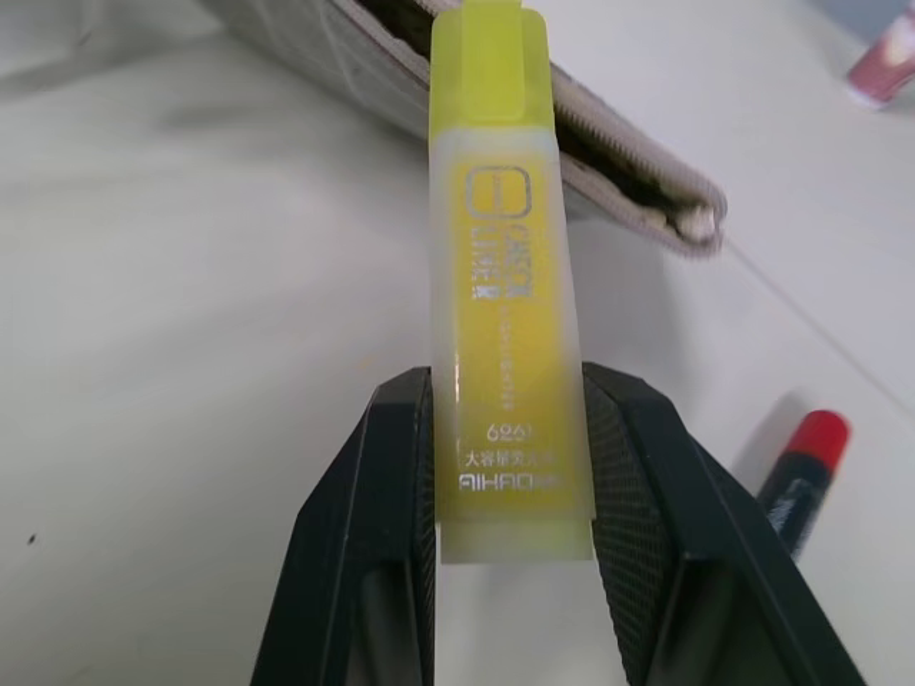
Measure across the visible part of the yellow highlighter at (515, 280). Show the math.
Physical size ≈ 2.3 cm
Edge pixels: (434, 282), (571, 279)
Size in the image = √((571 - 434)² + (282 - 279)²) = 137 px
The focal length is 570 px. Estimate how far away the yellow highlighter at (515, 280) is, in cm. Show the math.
Depth = focal length × physical size / size in the image = 570 × 2.3 / 137 = 9.6 cm
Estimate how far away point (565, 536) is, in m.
0.08
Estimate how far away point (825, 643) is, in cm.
5.4
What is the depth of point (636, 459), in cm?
6.8
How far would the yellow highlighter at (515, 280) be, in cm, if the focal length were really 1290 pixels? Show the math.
Depth = focal length × physical size / size in the image = 1290 × 2.3 / 137 = 21.7 cm
